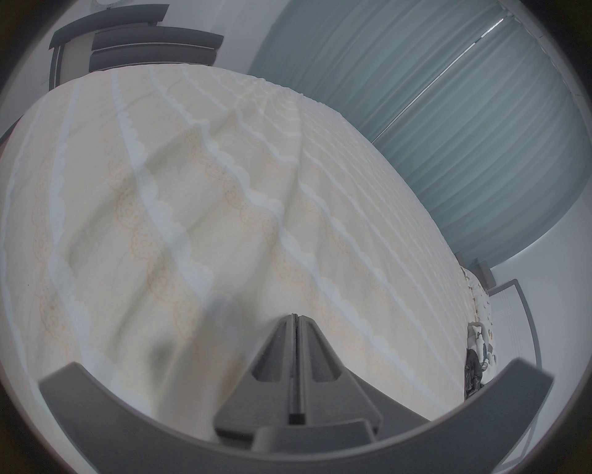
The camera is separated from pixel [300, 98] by 0.528 meters.
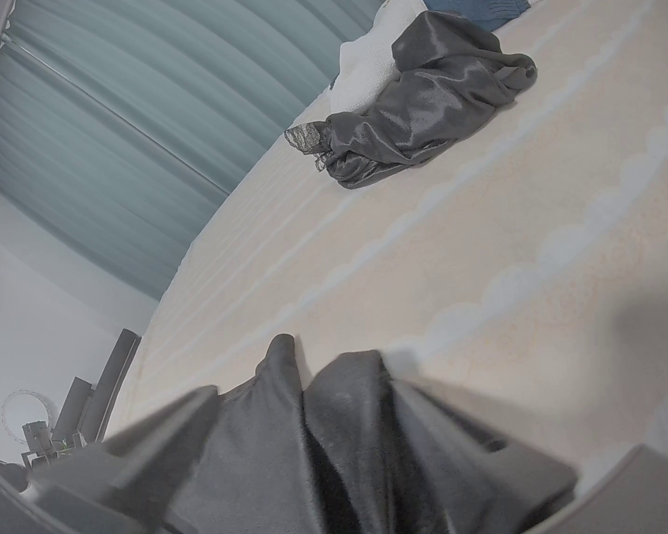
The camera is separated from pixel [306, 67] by 1.077 meters.
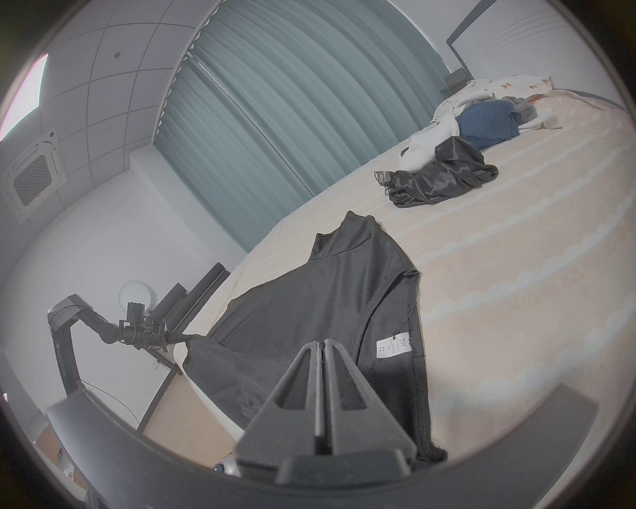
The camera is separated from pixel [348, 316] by 0.202 meters.
